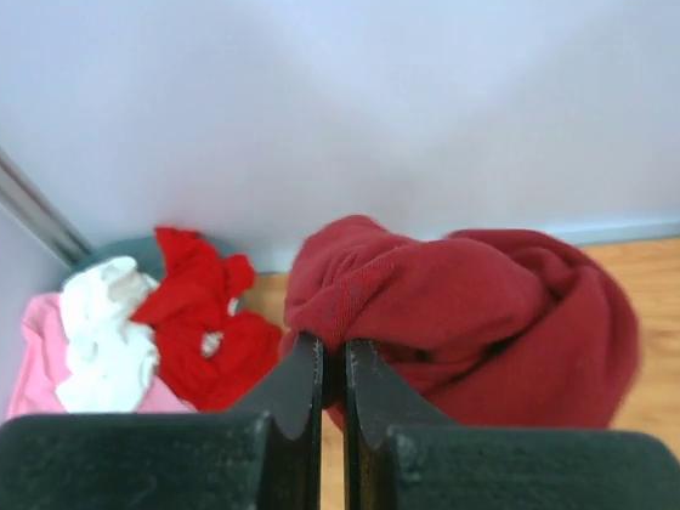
distance from camera to the spot at (463,156)?
Roughly 56 cm from the viewpoint.
How far off is the spot at (313,414) from whoever took this picture?
About 7 cm.
how far past the spot at (75,447) is the spot at (108,284), depth-wise
About 59 cm further away.
Which is further off, the spot at (489,23) or the spot at (598,341)?
The spot at (489,23) is farther.
Depth to the spot at (132,72), please.
It's roughly 44 cm from the lens.
